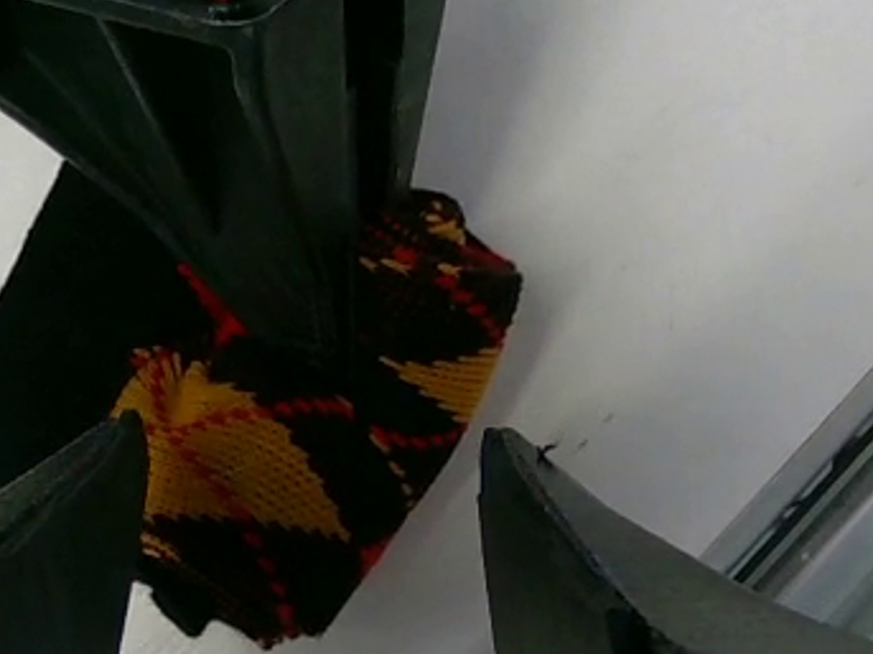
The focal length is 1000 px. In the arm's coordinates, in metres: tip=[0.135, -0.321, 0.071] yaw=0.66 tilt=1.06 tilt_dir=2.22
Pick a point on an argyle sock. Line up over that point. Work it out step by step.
Argyle sock: at (306, 436)
Where the gripper would land: (313, 456)
Error right in the picture: about -0.001 m
Error up in the picture: about 0.003 m
Picture right, in the arm's axes = (cos(yaw), sin(yaw)) = (cos(0.66), sin(0.66)) = (0.790, 0.613)
Picture up, in the arm's axes = (-sin(yaw), cos(yaw)) = (-0.613, 0.790)
Move = error right * picture right + error up * picture up = -0.001 * (0.790, 0.613) + 0.003 * (-0.613, 0.790) = (-0.003, 0.002) m
Target = tip + move = (0.135, -0.321) + (-0.003, 0.002) = (0.132, -0.319) m
Length of the move = sqrt((-0.003)^2 + 0.002^2) = 0.004 m
Lined up to begin with (within 0.02 m)? 0.004 < 0.02, so yes
